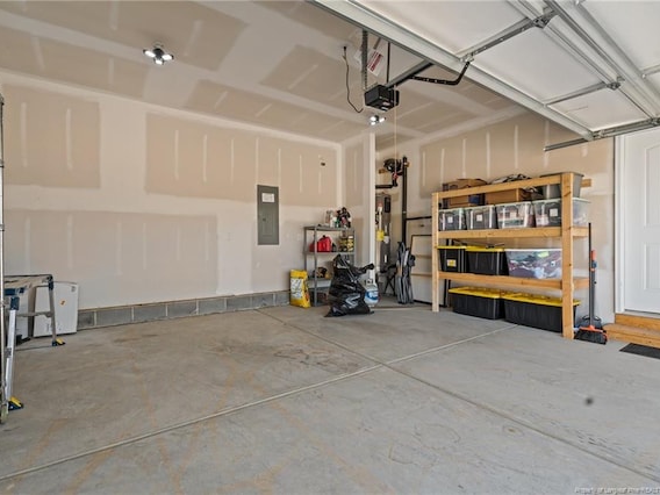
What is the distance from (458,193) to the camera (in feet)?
15.6

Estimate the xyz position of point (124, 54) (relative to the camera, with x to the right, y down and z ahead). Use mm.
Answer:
(-2063, -1943, 3329)

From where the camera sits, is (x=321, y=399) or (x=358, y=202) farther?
(x=358, y=202)

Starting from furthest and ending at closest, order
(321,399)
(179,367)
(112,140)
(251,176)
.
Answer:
(251,176), (112,140), (179,367), (321,399)

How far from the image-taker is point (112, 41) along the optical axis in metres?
3.11

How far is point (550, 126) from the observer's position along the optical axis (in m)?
4.42

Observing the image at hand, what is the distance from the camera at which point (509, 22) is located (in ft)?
7.02

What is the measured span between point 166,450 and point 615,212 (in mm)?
4959

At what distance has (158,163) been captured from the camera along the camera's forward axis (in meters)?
4.67

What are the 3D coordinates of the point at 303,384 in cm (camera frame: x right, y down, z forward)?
(-20, 103, 250)

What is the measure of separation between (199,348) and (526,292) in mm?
4252

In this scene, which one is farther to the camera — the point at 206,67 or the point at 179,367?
the point at 206,67

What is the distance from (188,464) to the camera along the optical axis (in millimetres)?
1599

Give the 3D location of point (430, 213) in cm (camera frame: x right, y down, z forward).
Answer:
(176, -60, 585)

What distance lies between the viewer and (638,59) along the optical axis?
256cm

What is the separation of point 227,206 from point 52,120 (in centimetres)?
231

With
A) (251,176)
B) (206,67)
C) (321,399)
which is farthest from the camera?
(251,176)

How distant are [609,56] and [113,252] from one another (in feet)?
18.0

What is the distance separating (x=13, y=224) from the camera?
380 cm

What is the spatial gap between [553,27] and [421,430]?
8.67 ft

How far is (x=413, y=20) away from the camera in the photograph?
2128 millimetres

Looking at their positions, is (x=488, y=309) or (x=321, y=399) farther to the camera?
(x=488, y=309)

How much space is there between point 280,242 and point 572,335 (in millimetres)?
4256
